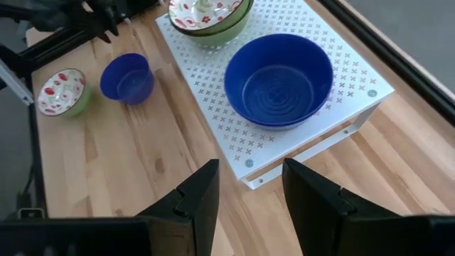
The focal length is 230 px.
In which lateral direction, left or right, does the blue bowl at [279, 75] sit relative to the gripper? right
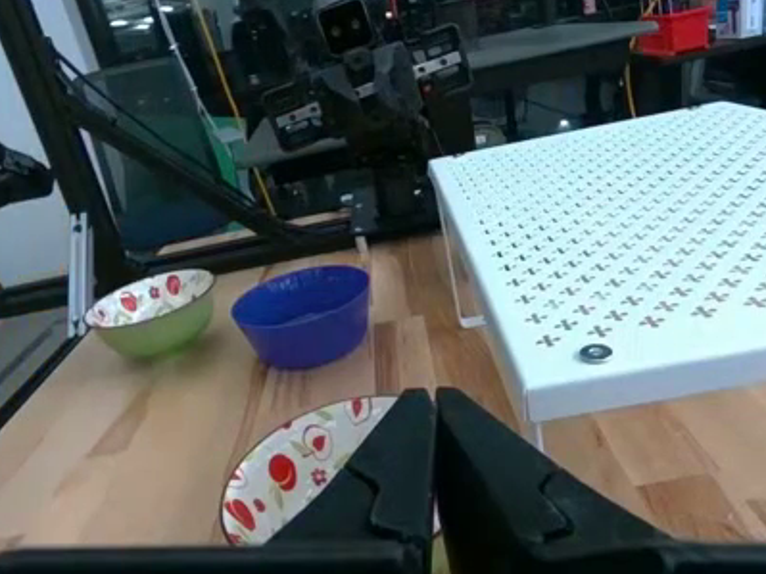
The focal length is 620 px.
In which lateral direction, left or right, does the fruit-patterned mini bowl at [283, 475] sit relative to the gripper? left
